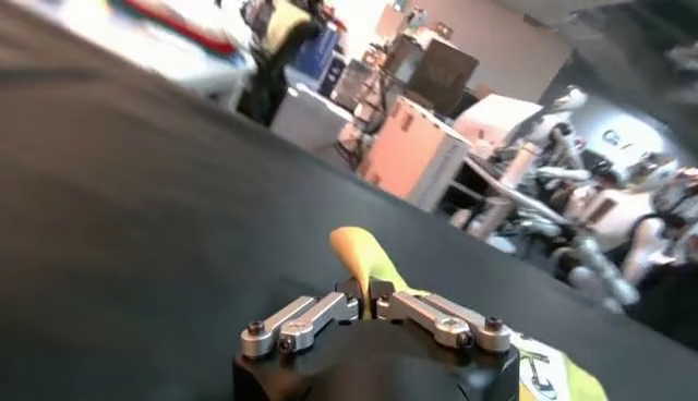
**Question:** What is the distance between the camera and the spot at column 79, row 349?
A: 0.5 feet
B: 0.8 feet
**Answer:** A

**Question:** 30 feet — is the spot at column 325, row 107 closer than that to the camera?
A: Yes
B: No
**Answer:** A

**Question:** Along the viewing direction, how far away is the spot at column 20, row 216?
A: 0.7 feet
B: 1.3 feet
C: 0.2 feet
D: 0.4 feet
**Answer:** A

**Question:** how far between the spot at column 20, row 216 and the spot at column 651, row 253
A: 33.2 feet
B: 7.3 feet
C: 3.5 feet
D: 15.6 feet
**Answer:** B

